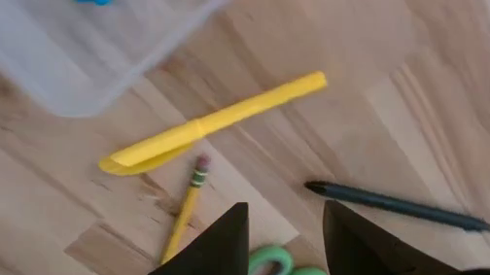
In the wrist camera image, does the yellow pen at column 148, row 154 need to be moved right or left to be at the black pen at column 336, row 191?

Right

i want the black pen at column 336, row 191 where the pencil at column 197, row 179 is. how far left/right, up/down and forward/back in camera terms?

88 mm left, 9 mm up, 9 mm back

